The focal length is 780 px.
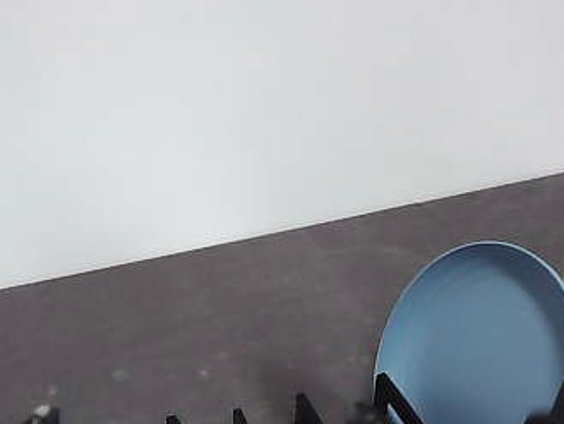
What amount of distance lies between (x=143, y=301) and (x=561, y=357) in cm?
45.4

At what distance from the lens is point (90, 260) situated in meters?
0.891

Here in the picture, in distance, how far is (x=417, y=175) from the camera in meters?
0.992

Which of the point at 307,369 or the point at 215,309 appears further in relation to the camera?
the point at 215,309

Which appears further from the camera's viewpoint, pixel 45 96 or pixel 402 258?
pixel 402 258

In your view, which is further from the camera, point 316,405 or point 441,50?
point 441,50

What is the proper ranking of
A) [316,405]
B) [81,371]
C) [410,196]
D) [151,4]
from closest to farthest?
1. [316,405]
2. [81,371]
3. [151,4]
4. [410,196]

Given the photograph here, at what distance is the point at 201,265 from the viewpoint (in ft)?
2.924

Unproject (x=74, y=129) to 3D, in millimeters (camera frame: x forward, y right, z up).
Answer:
(821, -221, 88)

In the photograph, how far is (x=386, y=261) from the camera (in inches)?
34.79

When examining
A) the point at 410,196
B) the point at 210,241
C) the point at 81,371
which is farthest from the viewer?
the point at 410,196

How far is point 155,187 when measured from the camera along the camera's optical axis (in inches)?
34.67

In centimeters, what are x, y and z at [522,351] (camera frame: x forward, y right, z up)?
(55.6, 16.6, -9.7)

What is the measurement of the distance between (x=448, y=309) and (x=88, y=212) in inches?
17.02

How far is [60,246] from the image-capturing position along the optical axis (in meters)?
0.871

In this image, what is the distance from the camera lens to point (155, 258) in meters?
0.911

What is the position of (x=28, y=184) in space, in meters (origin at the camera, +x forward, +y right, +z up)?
(0.828, -0.275, 0.031)

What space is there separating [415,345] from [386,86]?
38.3cm

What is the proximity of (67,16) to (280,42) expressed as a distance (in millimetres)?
226

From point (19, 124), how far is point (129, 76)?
4.92 inches

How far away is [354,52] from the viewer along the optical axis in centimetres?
89.1

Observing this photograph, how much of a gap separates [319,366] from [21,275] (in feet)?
1.216

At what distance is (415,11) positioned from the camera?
89.5cm
